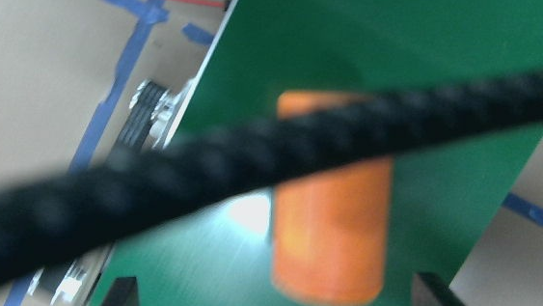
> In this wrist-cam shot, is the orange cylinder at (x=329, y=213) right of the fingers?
yes
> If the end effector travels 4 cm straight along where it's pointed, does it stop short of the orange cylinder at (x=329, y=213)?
no
